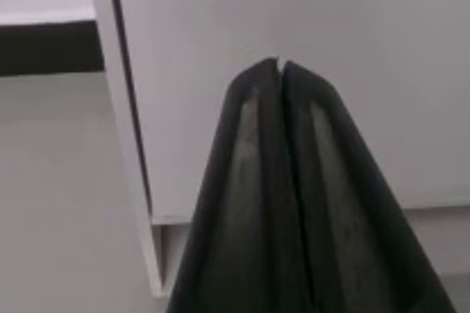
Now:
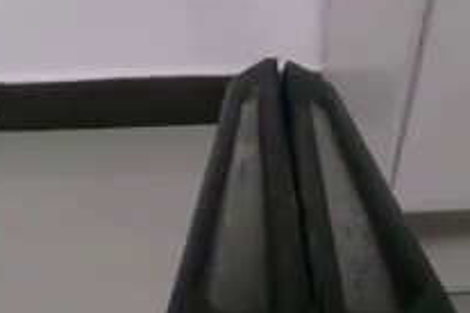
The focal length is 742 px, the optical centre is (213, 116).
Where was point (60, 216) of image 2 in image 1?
out of view
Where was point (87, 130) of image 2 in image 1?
out of view
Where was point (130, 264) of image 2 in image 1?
out of view
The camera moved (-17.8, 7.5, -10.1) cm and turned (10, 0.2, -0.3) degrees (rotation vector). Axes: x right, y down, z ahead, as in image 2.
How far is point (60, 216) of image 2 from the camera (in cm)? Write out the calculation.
Same point in image 1: out of view, so can't triangulate
Estimated depth ≈ 70.3 cm
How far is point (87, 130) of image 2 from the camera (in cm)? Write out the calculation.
Same point in image 1: out of view, so can't triangulate
Estimated depth ≈ 77.4 cm
